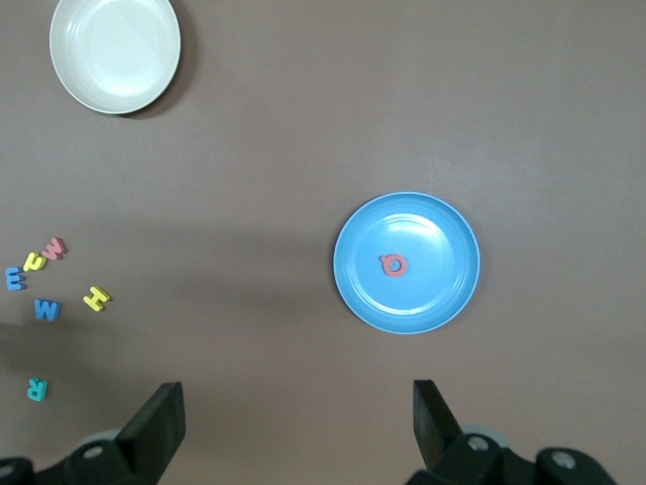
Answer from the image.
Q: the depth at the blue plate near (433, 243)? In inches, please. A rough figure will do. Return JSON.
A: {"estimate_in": 21}
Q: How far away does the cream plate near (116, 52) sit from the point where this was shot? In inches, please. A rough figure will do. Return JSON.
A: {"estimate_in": 23}
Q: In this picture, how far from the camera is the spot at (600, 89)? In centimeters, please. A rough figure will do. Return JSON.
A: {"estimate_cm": 51}
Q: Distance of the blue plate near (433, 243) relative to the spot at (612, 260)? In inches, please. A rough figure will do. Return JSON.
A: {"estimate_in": 10}
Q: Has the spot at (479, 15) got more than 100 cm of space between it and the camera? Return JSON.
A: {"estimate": false}
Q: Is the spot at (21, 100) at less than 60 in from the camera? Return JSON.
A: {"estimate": true}
